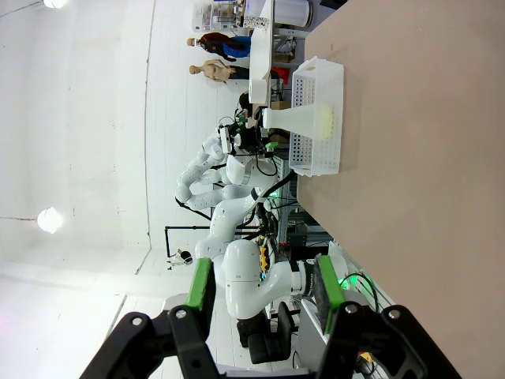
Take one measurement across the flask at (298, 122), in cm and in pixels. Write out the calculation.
Physical size: about 17.5 cm
Edge pixels: (263, 122), (332, 122)
Size in the image = 332 - 263 = 69 px
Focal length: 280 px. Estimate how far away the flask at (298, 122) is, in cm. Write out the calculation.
Distance = focal length * physical size / size in the image = 280 * 17.5 / 69 = 71.0 cm
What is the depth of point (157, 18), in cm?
404.1
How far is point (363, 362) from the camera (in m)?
0.705
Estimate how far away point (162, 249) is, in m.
5.090
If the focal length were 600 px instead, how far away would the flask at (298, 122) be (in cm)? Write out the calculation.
Distance = focal length * physical size / size in the image = 600 * 17.5 / 69 = 152.2 cm
